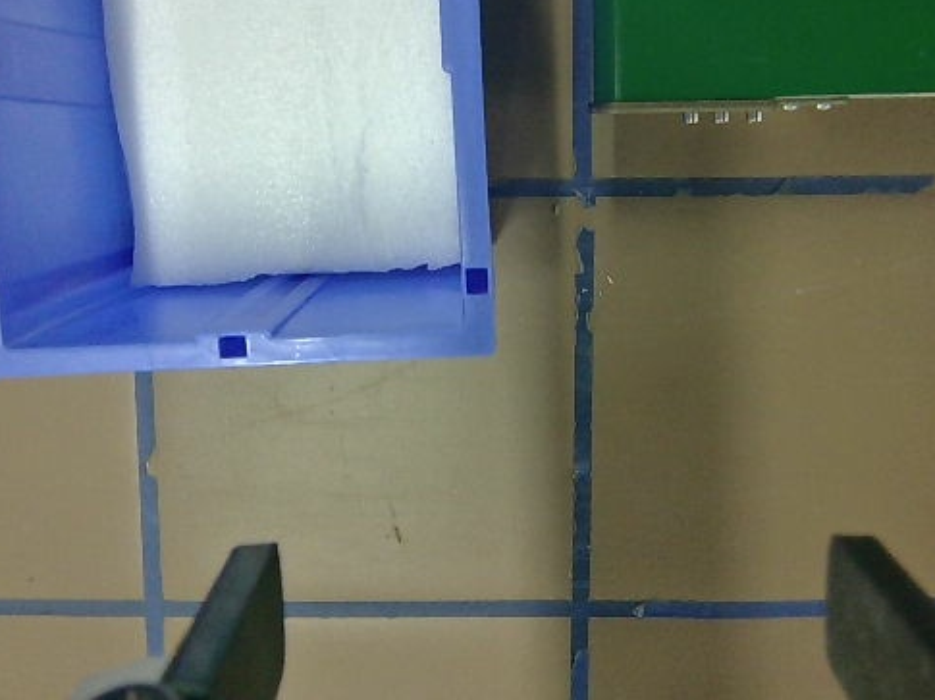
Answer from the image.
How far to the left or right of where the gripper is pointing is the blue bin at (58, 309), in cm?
left 19.3cm
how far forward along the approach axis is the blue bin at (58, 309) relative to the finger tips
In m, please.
0.221m
